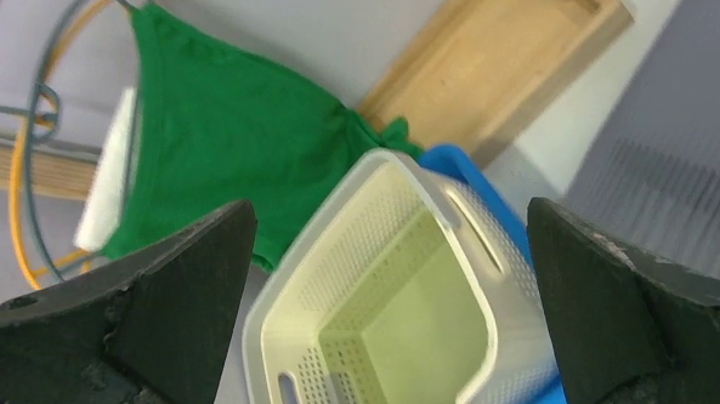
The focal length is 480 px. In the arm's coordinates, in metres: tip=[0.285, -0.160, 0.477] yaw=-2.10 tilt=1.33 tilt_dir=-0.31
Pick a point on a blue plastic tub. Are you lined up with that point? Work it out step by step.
Blue plastic tub: pixel (446, 159)
Spot straight below the gripper: (693, 282)
Gap right in the picture ~ -0.214 m
Gap up in the picture ~ 0.152 m
Picture right, in the arm's axes = (cos(yaw), sin(yaw)) = (cos(-2.10), sin(-2.10)) = (-0.505, -0.863)
Picture up, in the arm's axes = (-sin(yaw), cos(yaw)) = (0.863, -0.505)
Move = gap right * picture right + gap up * picture up = -0.214 * (-0.505, -0.863) + 0.152 * (0.863, -0.505) = (0.239, 0.108) m
Target = tip + move = (0.285, -0.160) + (0.239, 0.108) = (0.524, -0.052) m
Distance to move = sqrt(0.239**2 + 0.108**2) = 0.262 m
Lined up (within 0.02 m)? 0.262 >= 0.02, so no
